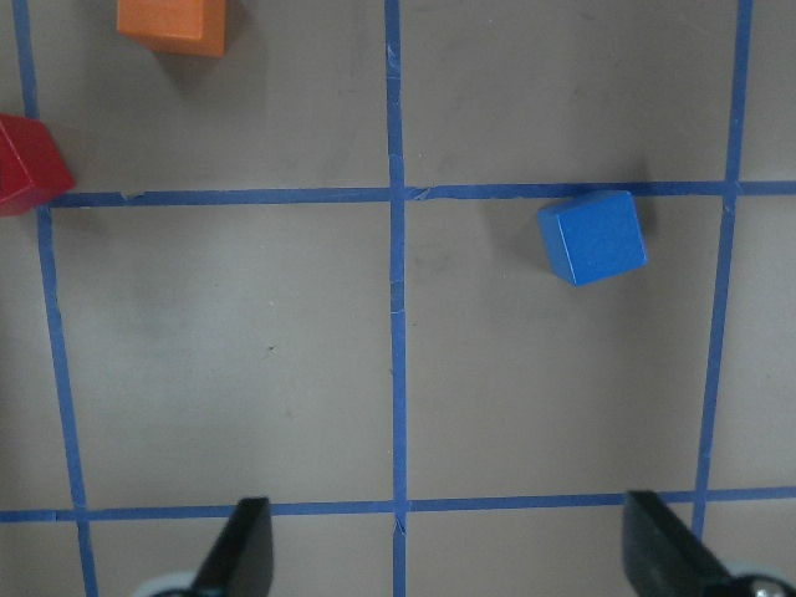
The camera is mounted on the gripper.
Compared with the jaws, the red block at column 34, row 174 is off to the left.
The red block at column 34, row 174 lies ahead of the gripper tips, along the gripper axis, by 20.4 cm.
